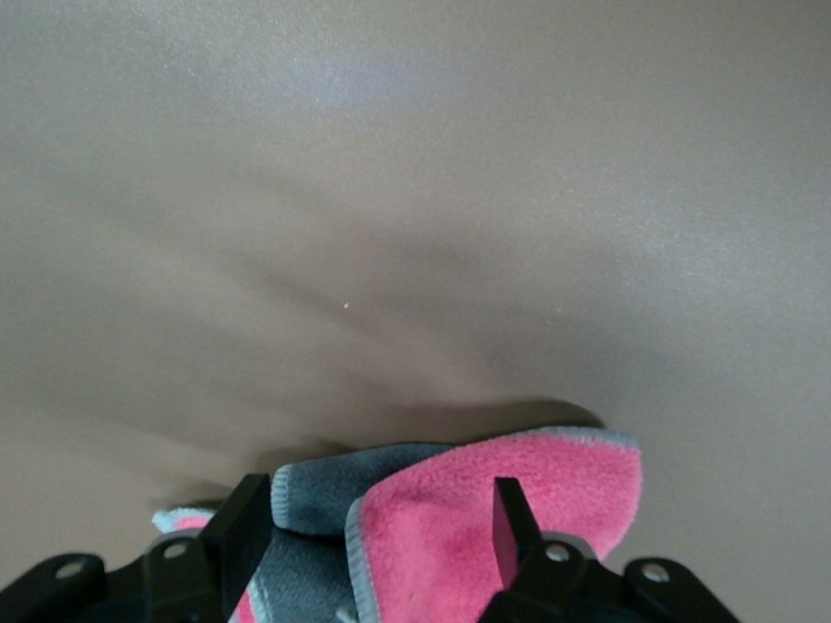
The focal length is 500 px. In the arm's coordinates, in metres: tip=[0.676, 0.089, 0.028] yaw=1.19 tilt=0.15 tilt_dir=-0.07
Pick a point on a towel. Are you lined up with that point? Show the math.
Towel: at (420, 541)
Where the gripper would land: (385, 496)
Offset right in the image ≈ 0.011 m
Offset up in the image ≈ -0.013 m
Image right, in the arm's axes = (cos(yaw), sin(yaw)) = (cos(1.19), sin(1.19)) = (0.372, 0.928)
Image up, in the arm's axes = (-sin(yaw), cos(yaw)) = (-0.928, 0.372)
Move = offset right · image right + offset up · image up = 0.011 · (0.372, 0.928) + (-0.013) · (-0.928, 0.372) = (0.016, 0.005) m
Target = tip + move = (0.676, 0.089) + (0.016, 0.005) = (0.692, 0.094) m
Distance to move = √(0.016² + 0.005²) = 0.017 m
Lined up (within 0.02 m)? 0.017 < 0.02, so yes
